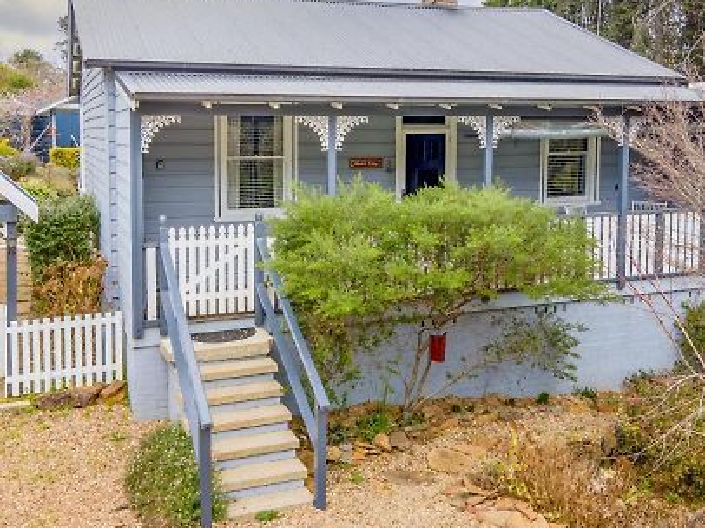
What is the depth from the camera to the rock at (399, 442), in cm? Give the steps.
Edges: (389, 440), (410, 440)
True size across the line of sight ≈ 25.6 cm
Apparent size = 410 − 389 = 21 px
Focal length ≈ 770 px
Distance from the camera = focal length × true size / apparent size = 770 × 25.6 / 21 = 938.7 cm
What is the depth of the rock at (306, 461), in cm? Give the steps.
Edges: (306, 448), (308, 475)
True size across the line of sight ≈ 29.5 cm
Apparent size = √((308 − 306)² + (475 − 448)²) = 27 px
Distance from the camera = focal length × true size / apparent size = 770 × 29.5 / 27 = 841.3 cm
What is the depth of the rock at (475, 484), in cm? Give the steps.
Edges: (463, 476), (489, 496)
True size across the line of sight ≈ 34.2 cm
Apparent size = √((489 − 463)² + (496 − 476)²) = 33 px
Distance from the camera = focal length × true size / apparent size = 770 × 34.2 / 33 = 798.0 cm
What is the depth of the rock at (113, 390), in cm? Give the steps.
Edges: (98, 396), (125, 385)
True size across the line of sight ≈ 37.7 cm
Apparent size = √((125 − 98)² + (396 − 385)²) = 29 px
Distance from the camera = focal length × true size / apparent size = 770 × 37.7 / 29 = 1001.0 cm
